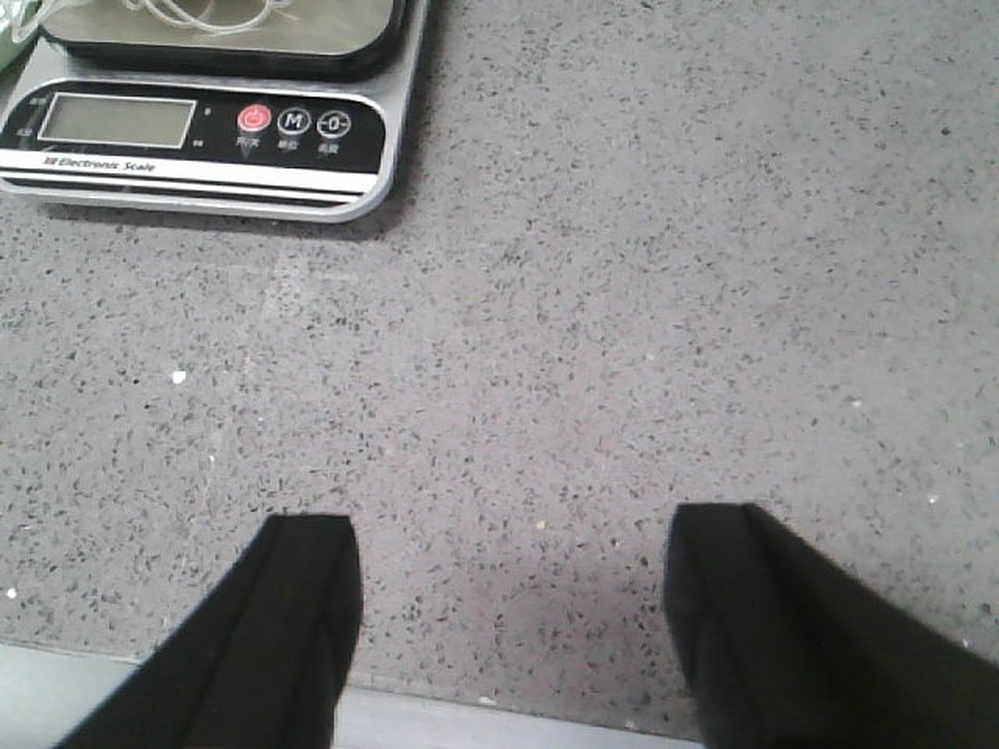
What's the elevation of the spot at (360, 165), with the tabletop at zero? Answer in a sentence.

It's 2.2 centimeters up.

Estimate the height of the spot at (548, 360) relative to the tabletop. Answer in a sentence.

Its height is 0.0 centimeters.

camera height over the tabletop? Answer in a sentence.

The camera is at 23.5 centimeters.

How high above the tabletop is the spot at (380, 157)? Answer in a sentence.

Its height is 2.2 centimeters.

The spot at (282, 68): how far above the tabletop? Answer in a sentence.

It's 2.9 centimeters up.

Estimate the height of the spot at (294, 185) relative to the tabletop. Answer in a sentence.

Its height is 2.1 centimeters.

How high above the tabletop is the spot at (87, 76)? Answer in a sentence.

It's 2.2 centimeters up.

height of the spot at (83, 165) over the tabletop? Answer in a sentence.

Its height is 2.1 centimeters.

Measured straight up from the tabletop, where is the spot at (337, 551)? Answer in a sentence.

It's 13.7 centimeters up.

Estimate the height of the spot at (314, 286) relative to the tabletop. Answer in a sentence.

It's 0.0 centimeters up.

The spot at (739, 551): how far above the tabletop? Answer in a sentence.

Its height is 13.6 centimeters.

